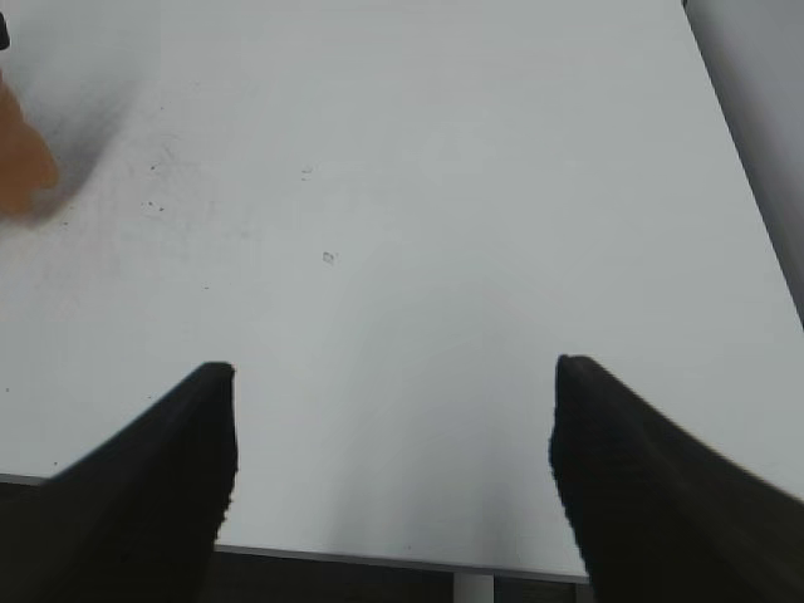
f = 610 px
the bottle at (x=19, y=157) L/R of the gripper: Left.
forward reach from fingertips to the bottle at (x=19, y=157): 28.4 centimetres.
